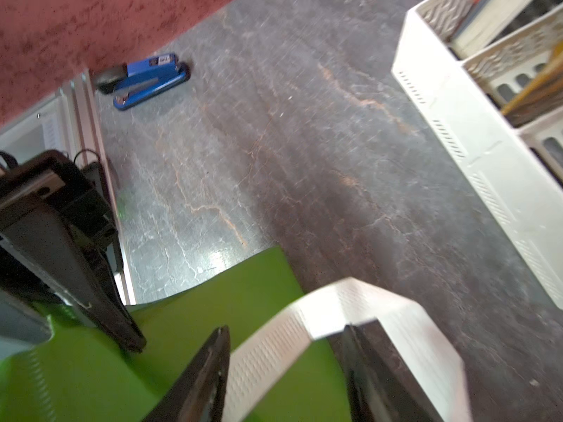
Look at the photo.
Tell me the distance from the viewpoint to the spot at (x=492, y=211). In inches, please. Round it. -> 11 in.
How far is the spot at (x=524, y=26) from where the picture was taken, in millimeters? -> 220 mm.
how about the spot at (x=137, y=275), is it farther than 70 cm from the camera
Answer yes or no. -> No.
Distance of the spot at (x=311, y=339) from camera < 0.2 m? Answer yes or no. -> Yes.
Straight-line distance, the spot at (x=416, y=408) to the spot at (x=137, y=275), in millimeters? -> 410 mm.
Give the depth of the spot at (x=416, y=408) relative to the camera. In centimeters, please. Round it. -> 6 cm.
